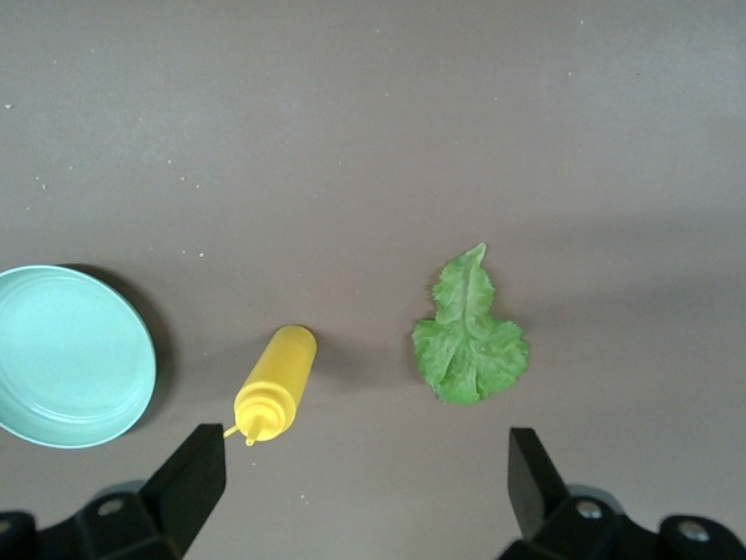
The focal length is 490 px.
(1) Check whether the leaf at (471, 353) sits less than 20 inches away from the jaw tips.
(A) Yes
(B) No
Solution: (A)
(2) how far is the yellow squeeze bottle at (265, 404) in front of gripper along the direction its pointing
(A) 3.6 inches
(B) 7.5 inches
Solution: (B)
(3) Is the gripper lined up with the yellow squeeze bottle at (265, 404) to within 2 inches?
(A) No
(B) Yes
Solution: (A)
